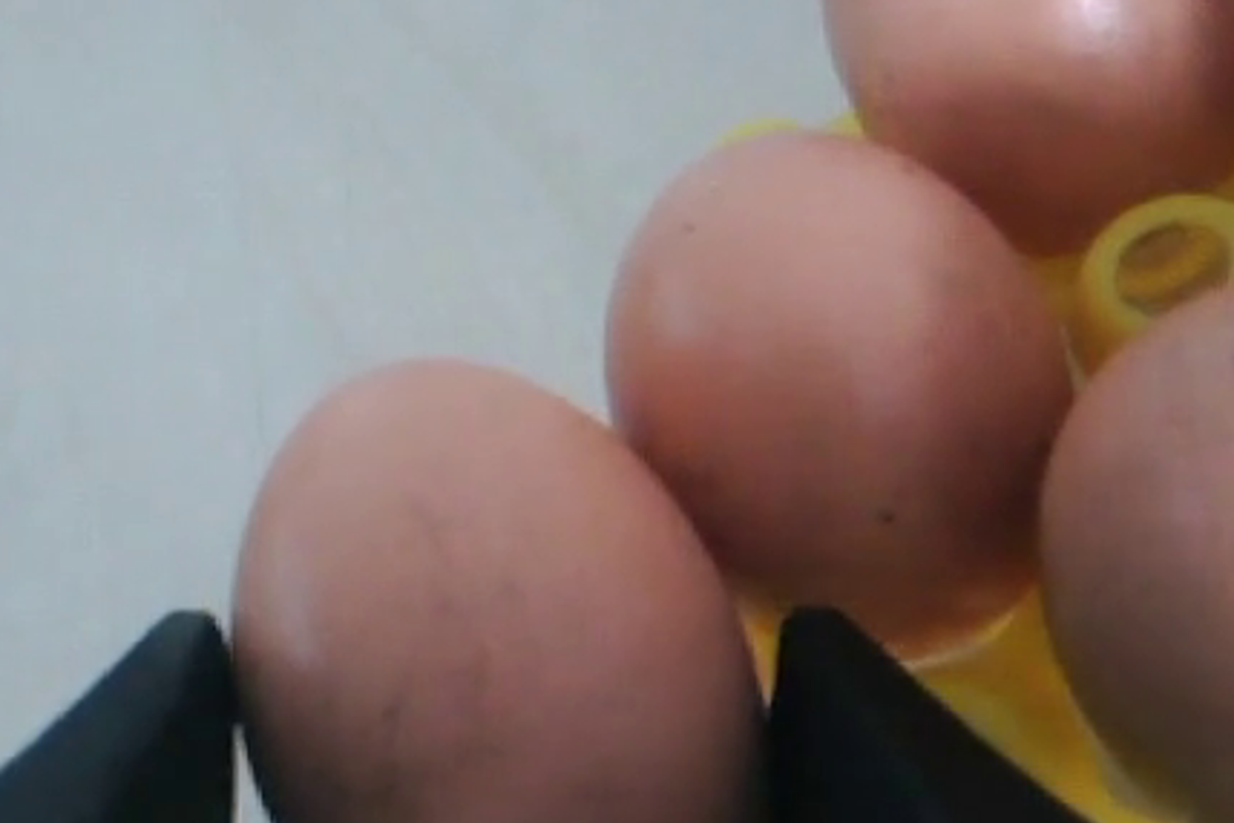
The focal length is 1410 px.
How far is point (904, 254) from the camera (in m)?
0.122
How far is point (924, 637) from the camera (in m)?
0.128
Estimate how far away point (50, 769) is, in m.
0.089
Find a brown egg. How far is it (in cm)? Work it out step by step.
Pixel: (841, 375)
Opposite edges: (759, 593), (926, 170)
Size in the image = sqrt((926 - 759)**2 + (593 - 170)**2) = 455 px
True size ~ 4.1 cm
Distance = focal length * true size / size in the image = 1410 * 4.1 / 455 = 12.7 cm
